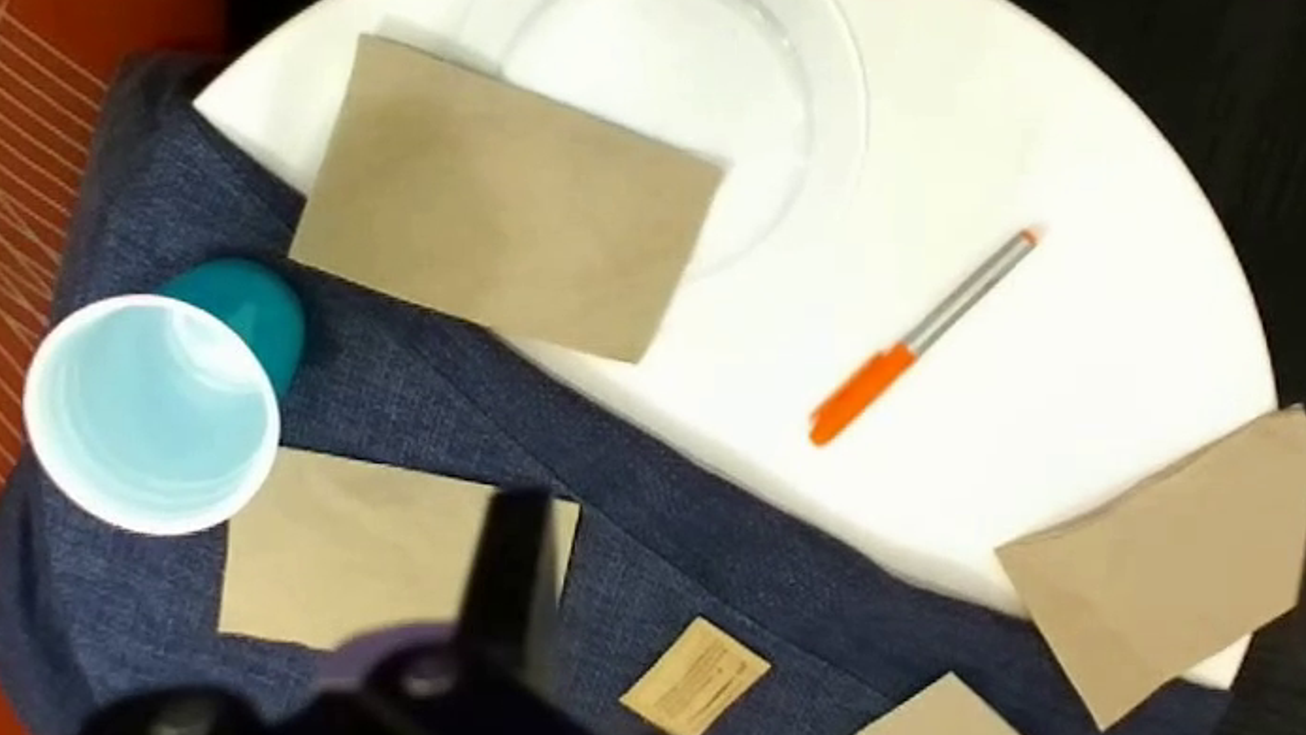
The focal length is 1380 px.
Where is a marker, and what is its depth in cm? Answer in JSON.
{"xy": [892, 362], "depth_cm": 63.5}
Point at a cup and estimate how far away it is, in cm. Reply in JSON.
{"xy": [164, 366], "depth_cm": 55.6}
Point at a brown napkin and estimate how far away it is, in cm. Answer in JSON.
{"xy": [507, 212], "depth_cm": 60.7}
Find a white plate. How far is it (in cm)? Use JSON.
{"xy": [658, 17], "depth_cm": 58.5}
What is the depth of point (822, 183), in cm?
60.8
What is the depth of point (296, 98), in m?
0.599
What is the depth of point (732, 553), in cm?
66.4
